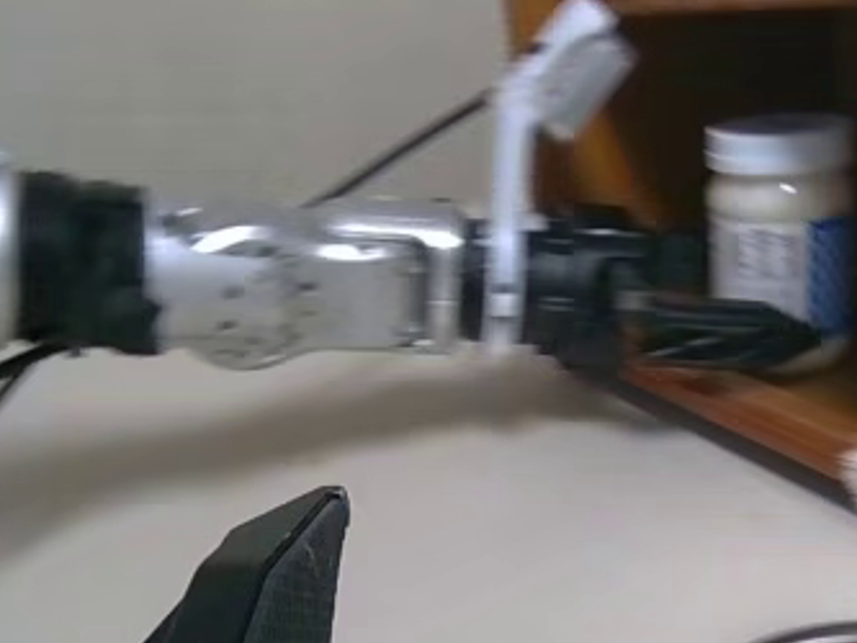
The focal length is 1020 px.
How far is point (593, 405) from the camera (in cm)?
45.8
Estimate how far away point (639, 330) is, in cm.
38.5
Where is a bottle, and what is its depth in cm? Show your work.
Pixel: (775, 194)
Edges: (712, 245), (853, 240)
Size in the image = √((853 − 712)² + (245 − 240)²) = 141 px
Actual size ≈ 5.2 cm
Distance = focal length × actual size ÷ size in the image = 1020 × 5.2 ÷ 141 = 37.6 cm
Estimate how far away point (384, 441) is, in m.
0.444
